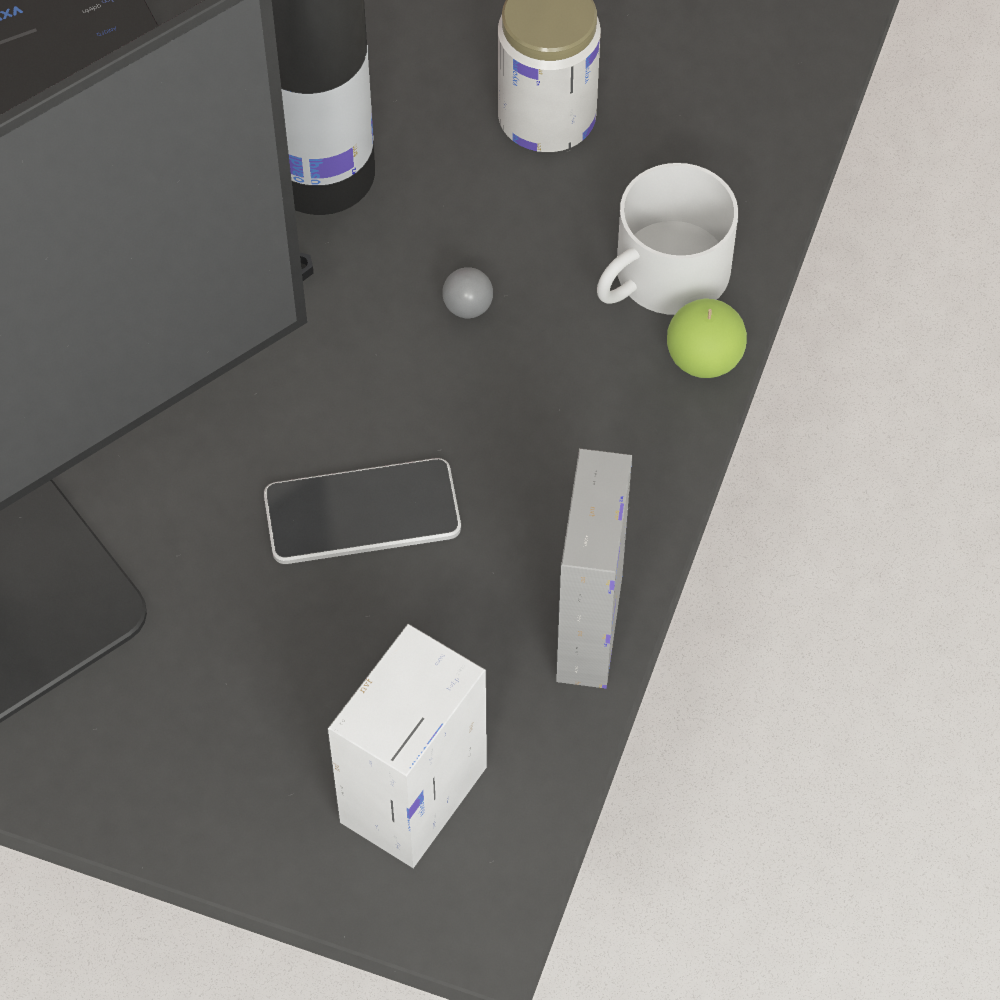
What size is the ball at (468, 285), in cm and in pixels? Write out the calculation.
Real size ≈ 3.9 cm
Edge pixels: (468, 267), (468, 317)
Size in pixels = 317 − 267 = 50 px
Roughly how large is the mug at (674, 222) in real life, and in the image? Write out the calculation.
Real size ≈ 11.7 cm
Edge pixels: (658, 312), (685, 164)
Size in pixels = √((685 − 658)² + (312 − 164)²) = 150 px
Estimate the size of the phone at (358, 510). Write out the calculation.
Real size ≈ 14.2 cm
Edge pixels: (268, 524), (455, 496)
Size in pixels = √((455 − 268)² + (524 − 496)²) = 189 px
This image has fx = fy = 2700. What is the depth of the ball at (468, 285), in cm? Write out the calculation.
Distance from the camera = focal length × real size ÷ size in pixels = 2700 × 3.9 ÷ 50 = 210.6 cm
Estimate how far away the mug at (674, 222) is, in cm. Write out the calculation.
Distance from the camera = focal length × real size ÷ size in pixels = 2700 × 11.7 ÷ 150 = 210.6 cm
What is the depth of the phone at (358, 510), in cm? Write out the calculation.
Distance from the camera = focal length × real size ÷ size in pixels = 2700 × 14.2 ÷ 189 = 202.9 cm
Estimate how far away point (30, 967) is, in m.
2.671
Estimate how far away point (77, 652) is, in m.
1.969
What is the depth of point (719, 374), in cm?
207.6
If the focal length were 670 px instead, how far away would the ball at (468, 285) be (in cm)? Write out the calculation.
Distance from the camera = focal length × real size ÷ size in pixels = 670 × 3.9 ÷ 50 = 52.3 cm
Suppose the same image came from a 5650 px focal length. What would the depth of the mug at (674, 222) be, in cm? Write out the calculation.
Distance from the camera = focal length × real size ÷ size in pixels = 5650 × 11.7 ÷ 150 = 440.7 cm
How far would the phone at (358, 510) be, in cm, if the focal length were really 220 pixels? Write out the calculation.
Distance from the camera = focal length × real size ÷ size in pixels = 220 × 14.2 ÷ 189 = 16.5 cm
